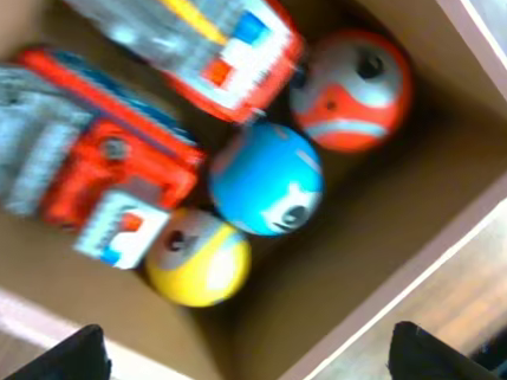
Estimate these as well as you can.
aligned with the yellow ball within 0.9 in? no
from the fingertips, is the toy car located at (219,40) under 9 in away yes
